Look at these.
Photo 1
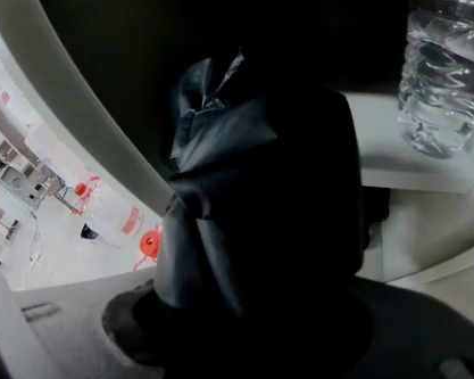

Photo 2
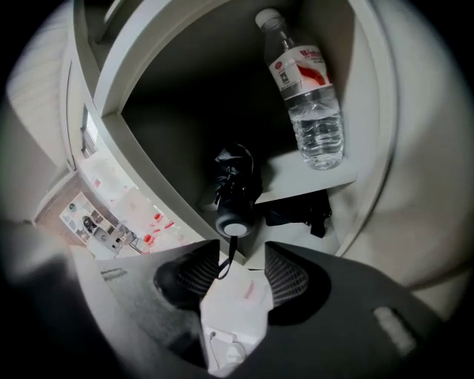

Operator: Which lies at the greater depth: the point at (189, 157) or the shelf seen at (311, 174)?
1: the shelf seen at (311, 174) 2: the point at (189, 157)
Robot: 2
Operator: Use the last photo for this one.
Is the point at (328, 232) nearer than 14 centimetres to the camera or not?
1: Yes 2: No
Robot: 2
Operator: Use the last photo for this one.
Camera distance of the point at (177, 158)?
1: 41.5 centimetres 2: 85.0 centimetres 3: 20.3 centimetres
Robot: 3
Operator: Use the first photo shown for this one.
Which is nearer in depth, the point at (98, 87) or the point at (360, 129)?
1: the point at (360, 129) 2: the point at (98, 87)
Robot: 2
